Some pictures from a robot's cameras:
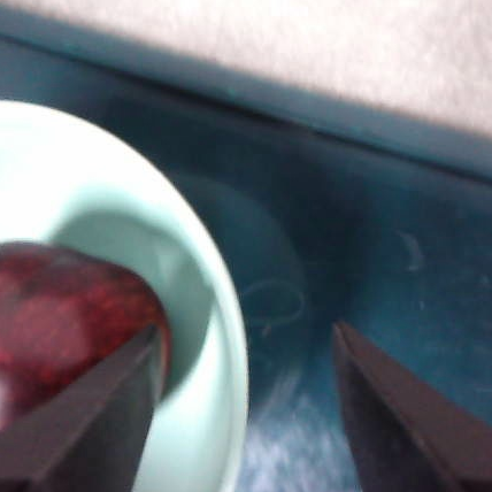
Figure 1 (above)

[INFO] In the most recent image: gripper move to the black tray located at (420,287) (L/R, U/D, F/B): Right 47 mm, then up 2 mm, then forward 22 mm
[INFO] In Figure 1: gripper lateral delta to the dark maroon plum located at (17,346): Left 47 mm
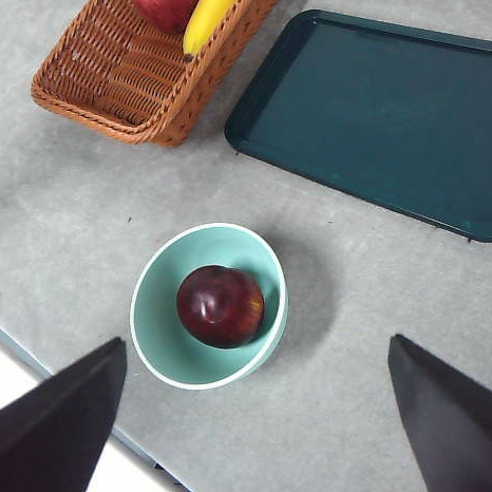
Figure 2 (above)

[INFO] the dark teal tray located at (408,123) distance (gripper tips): 318 mm
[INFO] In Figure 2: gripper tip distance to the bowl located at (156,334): 243 mm
